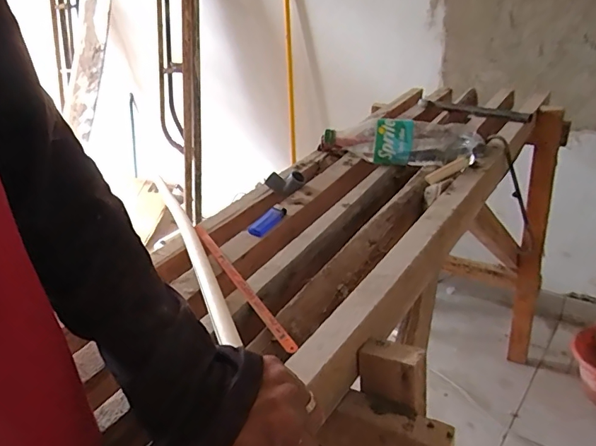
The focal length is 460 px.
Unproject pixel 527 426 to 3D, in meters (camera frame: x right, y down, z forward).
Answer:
(0.647, 0.577, 1.336)

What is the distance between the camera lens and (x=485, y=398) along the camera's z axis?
1.45 m

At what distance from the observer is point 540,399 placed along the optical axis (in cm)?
144.2

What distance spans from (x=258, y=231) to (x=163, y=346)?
0.34 meters

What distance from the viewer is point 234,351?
0.37 metres

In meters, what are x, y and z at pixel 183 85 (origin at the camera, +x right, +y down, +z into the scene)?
(-0.568, -0.681, 2.223)

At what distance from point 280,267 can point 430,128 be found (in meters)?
0.48

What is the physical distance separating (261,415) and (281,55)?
6.356 ft

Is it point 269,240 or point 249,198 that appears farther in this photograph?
point 249,198

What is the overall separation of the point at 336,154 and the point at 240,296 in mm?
528

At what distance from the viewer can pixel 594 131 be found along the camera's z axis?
1.47 m

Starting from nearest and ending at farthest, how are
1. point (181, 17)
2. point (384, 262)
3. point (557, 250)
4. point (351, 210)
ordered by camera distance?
point (384, 262)
point (351, 210)
point (557, 250)
point (181, 17)

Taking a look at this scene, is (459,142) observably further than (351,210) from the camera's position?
Yes

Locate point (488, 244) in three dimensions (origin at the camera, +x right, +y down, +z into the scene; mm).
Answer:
(460, 52, 1138)

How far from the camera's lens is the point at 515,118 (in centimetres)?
108.9

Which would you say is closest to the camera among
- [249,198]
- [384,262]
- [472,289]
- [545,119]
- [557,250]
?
[384,262]

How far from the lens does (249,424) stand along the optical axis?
31.1cm

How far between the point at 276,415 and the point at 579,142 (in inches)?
59.95

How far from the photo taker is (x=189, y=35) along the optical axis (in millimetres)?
2117

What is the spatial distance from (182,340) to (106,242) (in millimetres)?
92

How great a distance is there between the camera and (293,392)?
1.110ft

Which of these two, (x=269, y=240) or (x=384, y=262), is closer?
(x=384, y=262)

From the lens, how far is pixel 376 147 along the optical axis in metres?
0.87
